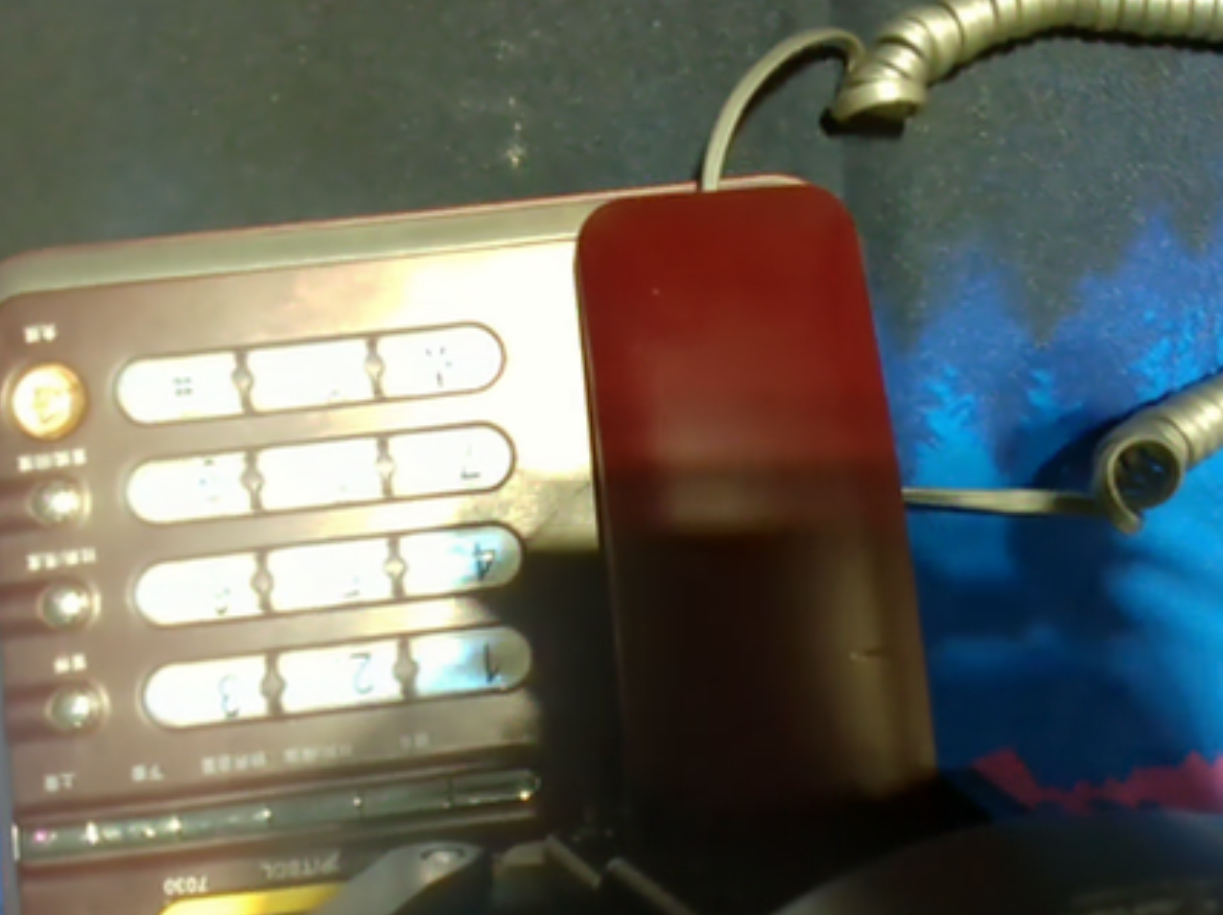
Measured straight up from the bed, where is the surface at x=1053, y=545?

0.0 cm

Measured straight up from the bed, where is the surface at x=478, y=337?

2.7 cm

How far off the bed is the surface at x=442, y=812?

4.2 cm

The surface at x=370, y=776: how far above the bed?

4.1 cm

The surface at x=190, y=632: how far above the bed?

3.6 cm

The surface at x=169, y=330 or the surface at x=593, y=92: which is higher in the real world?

the surface at x=169, y=330

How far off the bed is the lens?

26.9 cm

